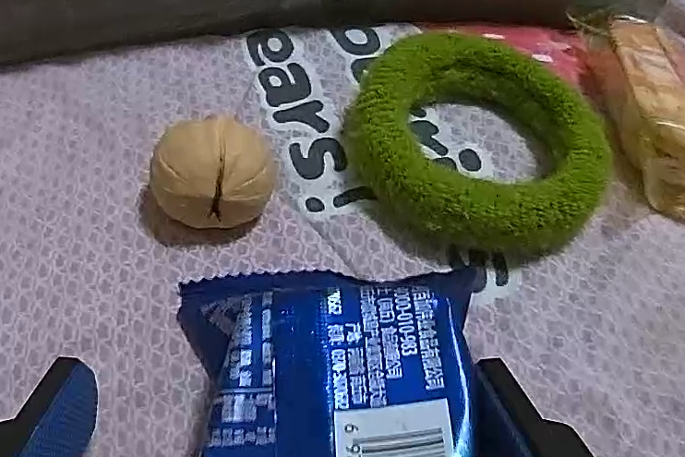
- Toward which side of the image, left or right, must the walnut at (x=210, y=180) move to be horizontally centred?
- right
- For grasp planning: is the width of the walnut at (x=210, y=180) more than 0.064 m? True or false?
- false
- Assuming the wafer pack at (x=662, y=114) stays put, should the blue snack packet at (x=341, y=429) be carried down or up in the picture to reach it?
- up
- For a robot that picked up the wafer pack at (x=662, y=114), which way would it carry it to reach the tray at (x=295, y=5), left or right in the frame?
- left
